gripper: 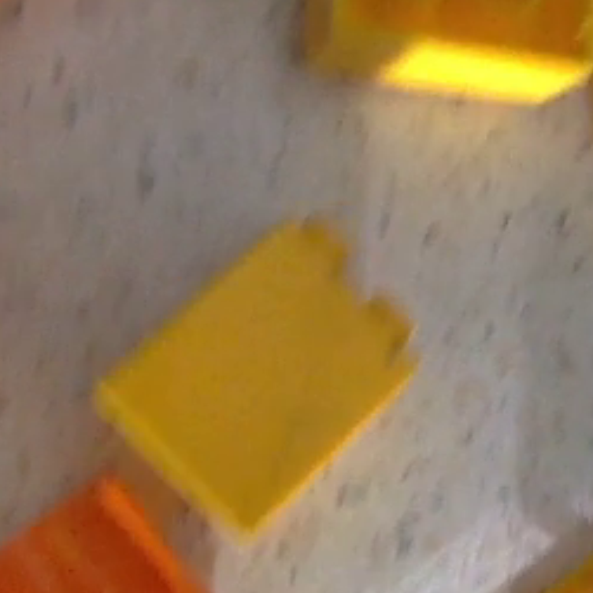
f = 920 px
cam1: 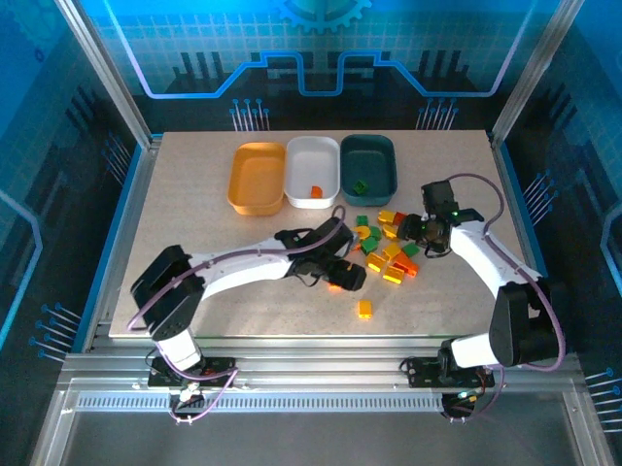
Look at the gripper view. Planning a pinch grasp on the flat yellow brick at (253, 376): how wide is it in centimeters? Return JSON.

{"result_cm": 4.0}

